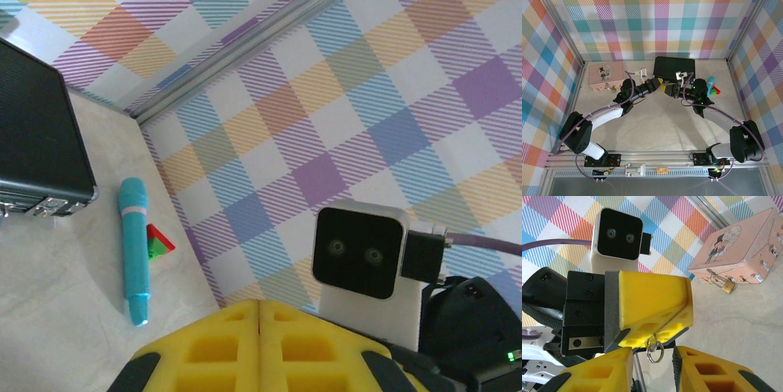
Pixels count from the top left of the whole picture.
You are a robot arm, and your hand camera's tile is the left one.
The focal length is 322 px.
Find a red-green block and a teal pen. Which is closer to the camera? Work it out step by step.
Red-green block: at (159, 243), depth ≈ 51.6 cm
Teal pen: at (134, 250), depth ≈ 46.3 cm
Compare the depths: 46.3 < 51.6
Closer: teal pen
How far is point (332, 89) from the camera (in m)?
0.670
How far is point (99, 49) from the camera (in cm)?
54.8
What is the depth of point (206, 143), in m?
0.743
